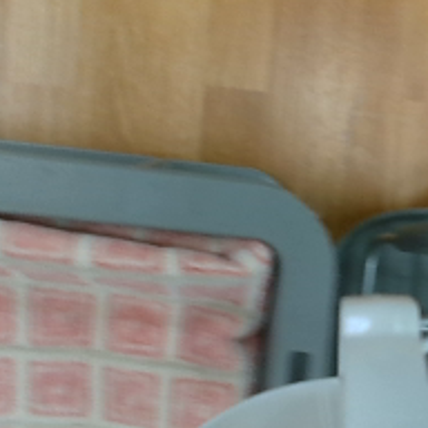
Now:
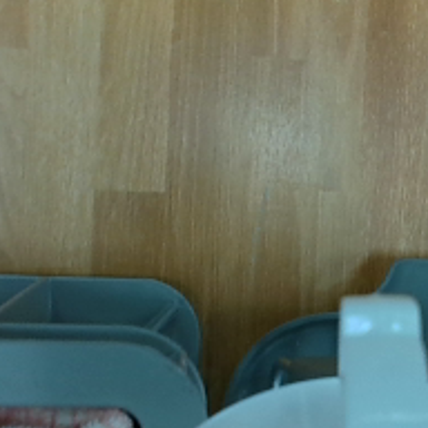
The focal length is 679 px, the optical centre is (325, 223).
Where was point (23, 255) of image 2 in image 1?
[137, 141]
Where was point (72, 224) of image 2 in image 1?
[182, 115]
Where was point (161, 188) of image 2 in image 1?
[263, 87]
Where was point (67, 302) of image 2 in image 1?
hidden
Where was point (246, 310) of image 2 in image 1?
[332, 208]
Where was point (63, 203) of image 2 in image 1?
[175, 96]
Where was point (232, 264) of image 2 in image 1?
[323, 163]
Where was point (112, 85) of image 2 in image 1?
out of view
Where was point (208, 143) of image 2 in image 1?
[307, 48]
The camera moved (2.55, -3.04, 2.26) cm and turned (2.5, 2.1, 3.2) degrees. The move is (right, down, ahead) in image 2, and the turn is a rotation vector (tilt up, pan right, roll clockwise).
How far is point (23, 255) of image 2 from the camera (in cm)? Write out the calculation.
Same point in image 1: (137, 141)
Lens distortion: small
Without the rotation = (137, 141) rotated by (-2.5, -2.1, -3.2) degrees = (107, 182)
Parallax in x = 107 - 23 = 84 px
Pixels from centre = 107 - 325 = -218 px
Depth = (focal length * move right - pixels from centre * move ahead) / parallax = (679 * 2.55 - (-218) * 2.26) / 84 = (1731.45 - (-492.68)) / 84 = 2224.13 / 84 = 26.5 cm
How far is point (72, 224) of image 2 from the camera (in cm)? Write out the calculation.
Same point in image 1: (182, 115)
Lens distortion: small
Without the rotation = (182, 115) rotated by (-2.5, -2.1, -3.2) degrees = (152, 153)
Parallax in x = 152 - 72 = 80 px
Pixels from centre = 152 - 325 = -173 px
Depth = (focal length * move right - pixels from centre * move ahead) / parallax = (679 * 2.55 - (-173) * 2.26) / 80 = (1731.45 - (-390.98)) / 80 = 2122.43 / 80 = 26.5 cm
